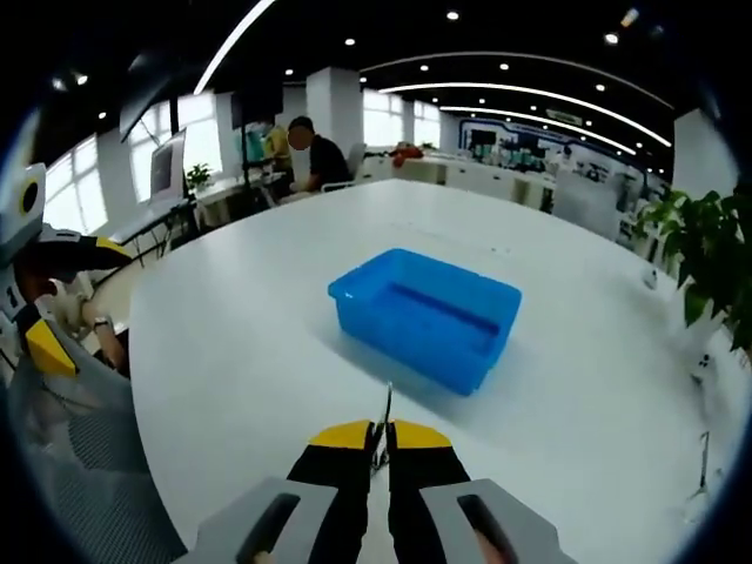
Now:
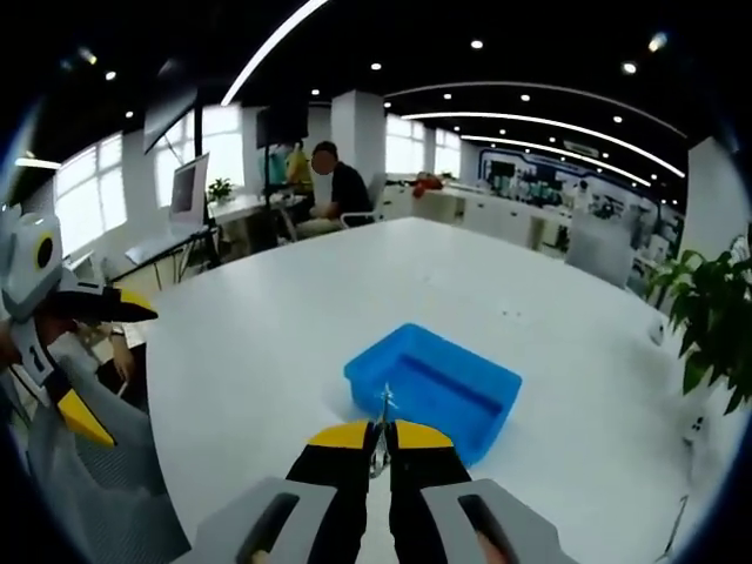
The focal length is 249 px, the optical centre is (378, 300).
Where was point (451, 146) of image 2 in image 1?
[430, 117]
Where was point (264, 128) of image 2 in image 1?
[239, 109]
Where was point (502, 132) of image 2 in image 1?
[481, 101]
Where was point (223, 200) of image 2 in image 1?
[202, 185]
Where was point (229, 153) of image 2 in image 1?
[205, 140]
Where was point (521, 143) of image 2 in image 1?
[501, 112]
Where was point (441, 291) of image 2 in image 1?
[425, 234]
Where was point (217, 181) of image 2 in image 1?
[195, 167]
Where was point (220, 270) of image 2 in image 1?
[201, 240]
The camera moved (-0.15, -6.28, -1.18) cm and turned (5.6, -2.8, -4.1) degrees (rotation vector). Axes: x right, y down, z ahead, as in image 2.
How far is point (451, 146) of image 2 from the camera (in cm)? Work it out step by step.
Same point in image 1: (430, 117)
Lens distortion: too large to triangulate
Depth ≈ 517.5 cm
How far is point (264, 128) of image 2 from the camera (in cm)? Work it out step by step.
Same point in image 1: (239, 109)
Lens distortion: too large to triangulate
Depth ≈ 136.7 cm
